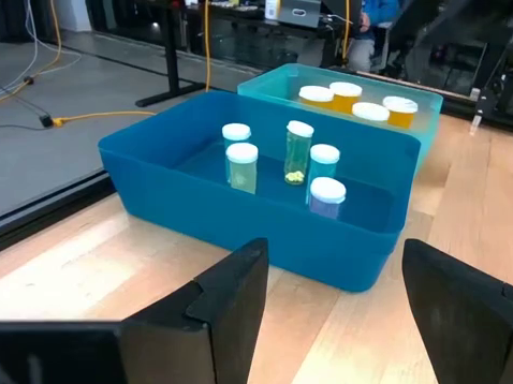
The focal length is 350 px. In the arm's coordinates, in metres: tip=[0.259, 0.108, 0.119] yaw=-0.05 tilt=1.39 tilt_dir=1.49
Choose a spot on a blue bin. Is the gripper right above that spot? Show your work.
Blue bin: at (173, 204)
Going straight down, the gripper lands: below the image
Offset right in the image ≈ -0.106 m
Offset up in the image ≈ 0.159 m
Image right, in the arm's axes = (cos(yaw), sin(yaw)) = (cos(-0.05), sin(-0.05)) = (0.999, -0.050)
Image up, in the arm's axes = (-sin(yaw), cos(yaw)) = (0.050, 0.999)
Move = offset right · image right + offset up · image up = -0.106 · (0.999, -0.050) + 0.159 · (0.050, 0.999) = (-0.098, 0.164) m
Target = tip + move = (0.259, 0.108) + (-0.098, 0.164) = (0.161, 0.272) m
Length of the move = √((-0.098)² + 0.164²) = 0.191 m
Lined up (within 0.02 m)? 0.191 ≥ 0.02, so no
